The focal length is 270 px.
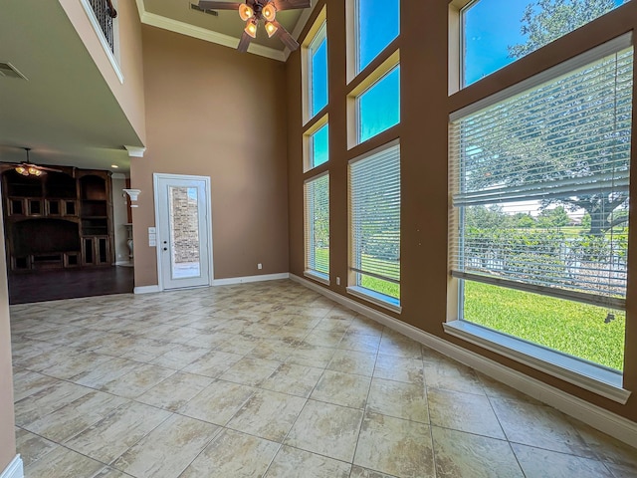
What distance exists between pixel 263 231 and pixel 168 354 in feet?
12.2

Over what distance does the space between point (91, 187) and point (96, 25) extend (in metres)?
8.44

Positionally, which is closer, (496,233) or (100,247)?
(496,233)

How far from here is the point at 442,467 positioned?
1.34 metres

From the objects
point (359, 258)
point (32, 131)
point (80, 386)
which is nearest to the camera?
point (80, 386)

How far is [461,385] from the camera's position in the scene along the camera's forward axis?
204 centimetres

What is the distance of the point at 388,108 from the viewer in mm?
3264

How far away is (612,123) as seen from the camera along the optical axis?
1.55 meters

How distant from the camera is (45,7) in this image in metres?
1.89

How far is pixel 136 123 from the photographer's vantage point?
14.3 ft

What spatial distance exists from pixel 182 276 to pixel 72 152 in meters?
4.23

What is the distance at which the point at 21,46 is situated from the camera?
7.59 feet

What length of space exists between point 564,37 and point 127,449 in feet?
11.8

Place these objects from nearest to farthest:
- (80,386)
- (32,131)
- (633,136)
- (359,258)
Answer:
(633,136) < (80,386) < (359,258) < (32,131)

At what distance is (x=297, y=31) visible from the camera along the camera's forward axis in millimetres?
5277

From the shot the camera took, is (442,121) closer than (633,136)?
No

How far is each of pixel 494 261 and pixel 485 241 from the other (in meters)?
0.18

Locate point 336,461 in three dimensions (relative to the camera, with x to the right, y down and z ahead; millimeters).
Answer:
(96, 1155, 1379)

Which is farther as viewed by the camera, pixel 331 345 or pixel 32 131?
pixel 32 131

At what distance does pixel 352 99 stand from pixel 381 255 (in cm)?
234

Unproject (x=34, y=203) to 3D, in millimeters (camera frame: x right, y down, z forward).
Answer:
(-8602, -1070, 8039)

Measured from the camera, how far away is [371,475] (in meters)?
1.30

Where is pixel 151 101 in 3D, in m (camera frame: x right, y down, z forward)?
(-3.13, -2.59, 4.99)
